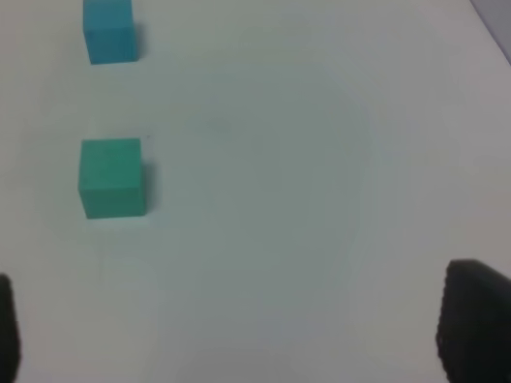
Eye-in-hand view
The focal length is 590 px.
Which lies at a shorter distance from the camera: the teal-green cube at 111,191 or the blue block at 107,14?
the teal-green cube
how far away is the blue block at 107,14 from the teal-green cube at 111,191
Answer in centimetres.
17.0 centimetres
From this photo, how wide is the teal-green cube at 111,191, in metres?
0.041 metres
